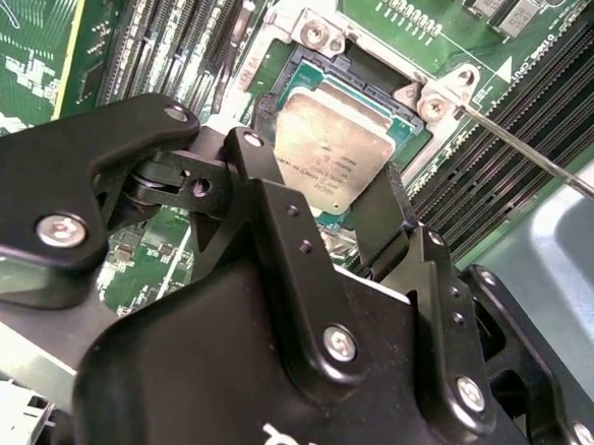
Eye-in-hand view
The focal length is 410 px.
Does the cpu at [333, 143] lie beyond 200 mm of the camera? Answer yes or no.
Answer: no
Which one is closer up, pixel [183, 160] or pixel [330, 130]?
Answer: pixel [183, 160]
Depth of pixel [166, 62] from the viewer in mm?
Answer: 130 mm
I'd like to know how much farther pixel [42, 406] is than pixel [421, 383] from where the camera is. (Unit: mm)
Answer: 149 mm
